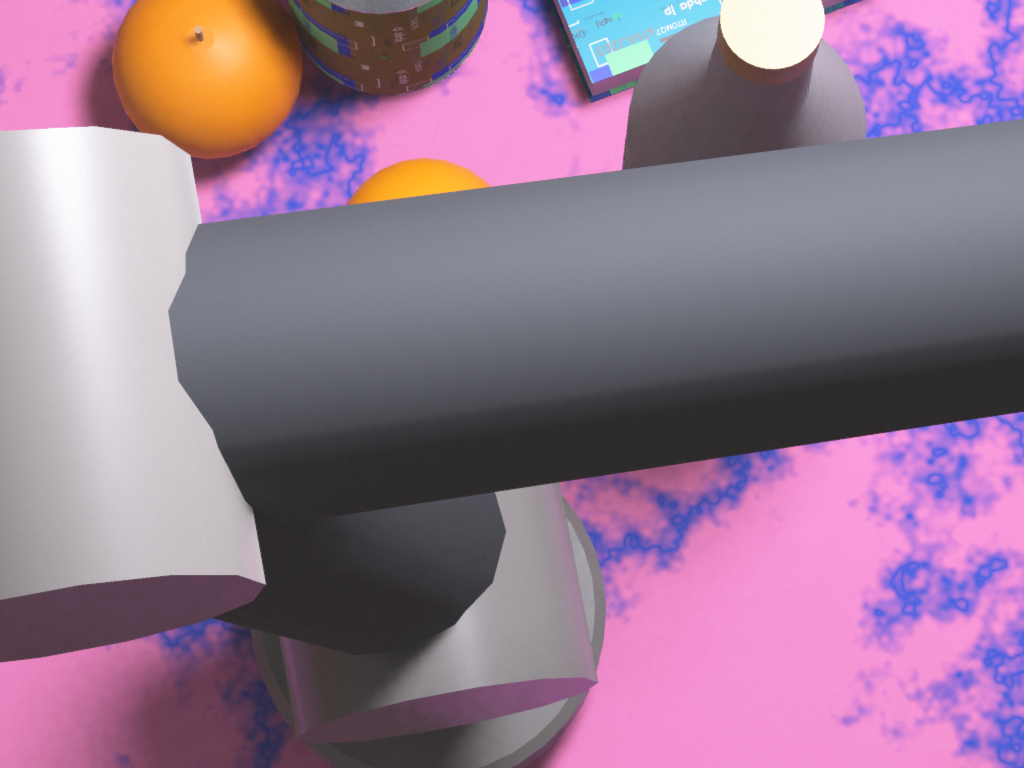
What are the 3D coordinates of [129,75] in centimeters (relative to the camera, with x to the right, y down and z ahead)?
(-13.6, -11.0, 131.1)

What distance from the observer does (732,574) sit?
1327mm

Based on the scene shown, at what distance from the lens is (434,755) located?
1.279 m

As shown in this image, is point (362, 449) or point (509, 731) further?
point (509, 731)

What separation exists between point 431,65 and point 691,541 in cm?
19.7

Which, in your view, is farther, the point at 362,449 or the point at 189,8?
the point at 189,8

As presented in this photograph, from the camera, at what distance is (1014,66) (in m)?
1.365

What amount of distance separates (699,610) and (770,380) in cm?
46.4

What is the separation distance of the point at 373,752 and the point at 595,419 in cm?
44.3

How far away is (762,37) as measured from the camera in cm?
105.4

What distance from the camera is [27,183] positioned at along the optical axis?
0.814m

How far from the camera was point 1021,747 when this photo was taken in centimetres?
131.4

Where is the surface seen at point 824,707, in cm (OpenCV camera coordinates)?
(11.2, 11.6, 131.7)

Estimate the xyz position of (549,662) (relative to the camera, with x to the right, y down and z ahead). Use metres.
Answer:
(0.011, 0.085, 1.121)

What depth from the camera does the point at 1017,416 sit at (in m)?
1.339

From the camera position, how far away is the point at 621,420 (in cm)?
86.1

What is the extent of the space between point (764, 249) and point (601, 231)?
3.9 centimetres

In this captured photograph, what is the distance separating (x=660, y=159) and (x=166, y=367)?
0.359 metres

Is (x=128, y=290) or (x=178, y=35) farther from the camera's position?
(x=178, y=35)

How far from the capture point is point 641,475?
1.334 metres

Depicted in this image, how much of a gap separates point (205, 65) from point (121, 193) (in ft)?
1.577
